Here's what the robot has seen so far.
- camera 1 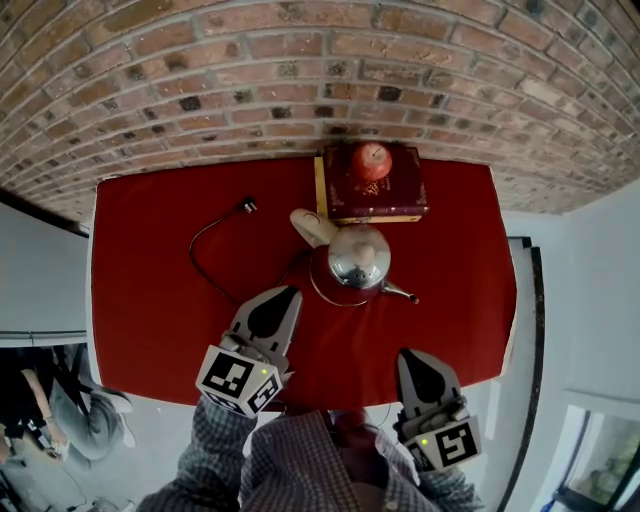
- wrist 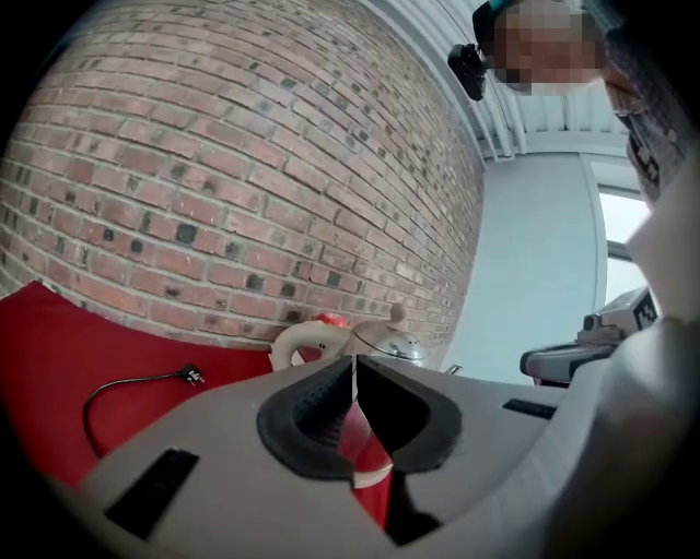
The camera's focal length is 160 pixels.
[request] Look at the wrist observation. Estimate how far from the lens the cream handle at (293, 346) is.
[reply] 189 millimeters
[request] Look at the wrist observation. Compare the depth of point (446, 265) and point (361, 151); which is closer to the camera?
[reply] Point (361, 151)
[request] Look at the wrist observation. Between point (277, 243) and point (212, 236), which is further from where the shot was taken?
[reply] Point (277, 243)
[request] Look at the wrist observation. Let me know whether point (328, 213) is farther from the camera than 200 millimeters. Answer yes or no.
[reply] Yes
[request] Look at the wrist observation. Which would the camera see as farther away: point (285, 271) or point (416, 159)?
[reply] Point (416, 159)
